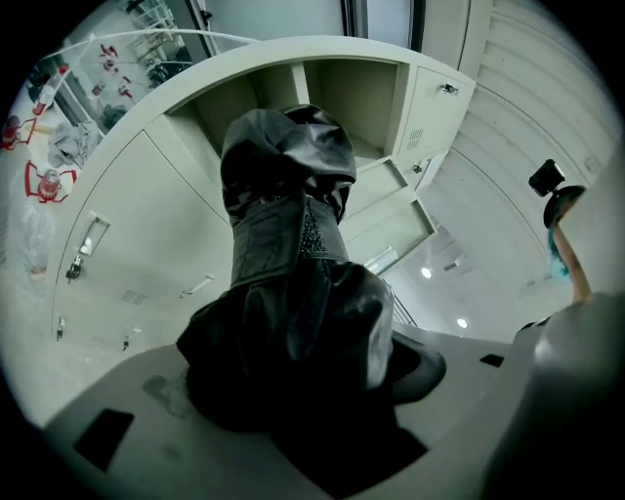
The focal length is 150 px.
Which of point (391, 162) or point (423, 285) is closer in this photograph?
point (391, 162)

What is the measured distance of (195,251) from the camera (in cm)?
26.1

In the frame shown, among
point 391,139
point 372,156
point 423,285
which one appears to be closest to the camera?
point 391,139

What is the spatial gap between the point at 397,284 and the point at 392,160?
4.229 meters

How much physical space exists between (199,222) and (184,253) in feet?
0.290

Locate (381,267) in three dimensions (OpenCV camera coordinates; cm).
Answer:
(15.4, 4.1, 32.0)

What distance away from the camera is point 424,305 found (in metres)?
3.570

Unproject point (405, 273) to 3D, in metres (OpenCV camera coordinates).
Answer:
(2.675, 0.719, 3.883)

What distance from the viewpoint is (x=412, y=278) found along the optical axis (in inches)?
151.58

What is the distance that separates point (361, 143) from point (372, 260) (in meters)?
0.372

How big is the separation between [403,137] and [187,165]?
47.2cm

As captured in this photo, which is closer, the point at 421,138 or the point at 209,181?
the point at 209,181

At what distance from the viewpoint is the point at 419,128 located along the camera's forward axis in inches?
11.40

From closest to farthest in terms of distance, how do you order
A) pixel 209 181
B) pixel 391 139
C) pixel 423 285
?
pixel 209 181
pixel 391 139
pixel 423 285

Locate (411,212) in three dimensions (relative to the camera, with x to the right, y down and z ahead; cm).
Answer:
(26.2, -10.0, 34.9)

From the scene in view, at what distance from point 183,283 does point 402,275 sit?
4.646m

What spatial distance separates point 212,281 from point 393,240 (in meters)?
0.497

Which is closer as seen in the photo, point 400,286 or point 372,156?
point 372,156

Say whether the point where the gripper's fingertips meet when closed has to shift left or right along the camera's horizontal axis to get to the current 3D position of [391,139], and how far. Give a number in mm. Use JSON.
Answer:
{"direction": "right", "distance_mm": 191}

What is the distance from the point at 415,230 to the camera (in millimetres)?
342

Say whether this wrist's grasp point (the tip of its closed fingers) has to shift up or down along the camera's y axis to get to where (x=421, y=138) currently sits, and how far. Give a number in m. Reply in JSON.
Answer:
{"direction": "up", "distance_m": 0.394}

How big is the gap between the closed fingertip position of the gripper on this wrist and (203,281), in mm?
392

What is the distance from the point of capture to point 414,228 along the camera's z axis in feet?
1.126

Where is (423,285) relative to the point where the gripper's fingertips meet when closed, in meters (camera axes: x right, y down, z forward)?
(3.255, 1.034, 3.654)

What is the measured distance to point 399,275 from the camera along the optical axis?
3.861 m

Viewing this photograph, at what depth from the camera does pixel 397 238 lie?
0.335 meters

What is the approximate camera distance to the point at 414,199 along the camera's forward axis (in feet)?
1.103
